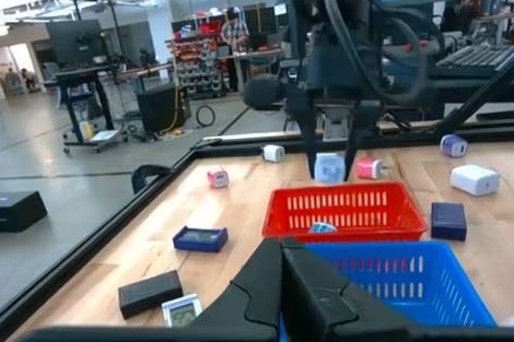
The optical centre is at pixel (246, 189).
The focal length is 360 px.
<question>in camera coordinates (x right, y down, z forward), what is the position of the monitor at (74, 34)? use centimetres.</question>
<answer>(-169.2, -152.1, 345.0)</answer>
